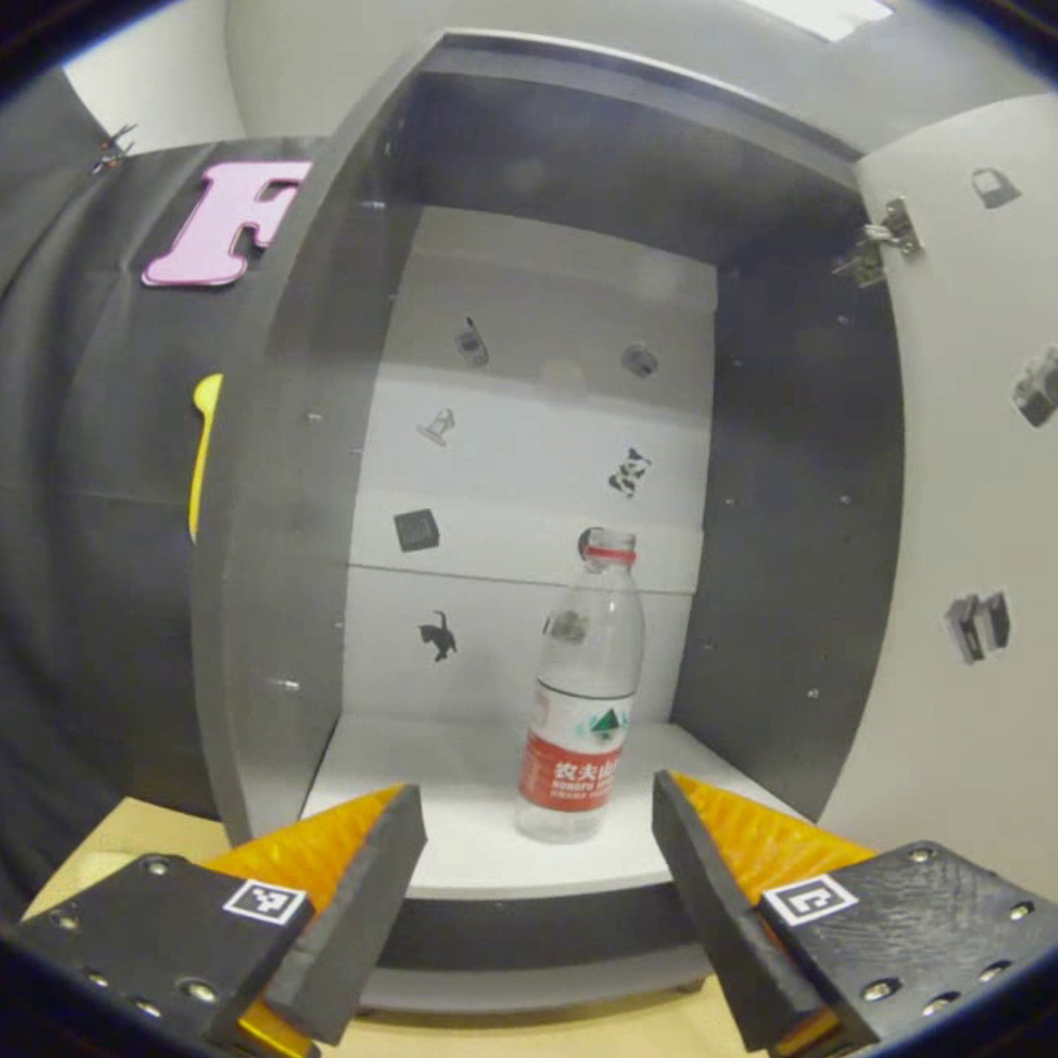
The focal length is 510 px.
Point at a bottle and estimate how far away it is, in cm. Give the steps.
Pixel: (593, 634)
Edge pixels: (537, 678), (634, 694)
Size in pixels = √((634 - 537)² + (694 - 678)²) = 98 px
Real size ≈ 5.3 cm
Depth = focal length × real size / size in pixels = 510 × 5.3 / 98 = 27.6 cm
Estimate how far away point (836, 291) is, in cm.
30.6
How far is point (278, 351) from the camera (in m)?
0.169
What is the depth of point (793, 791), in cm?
28.8
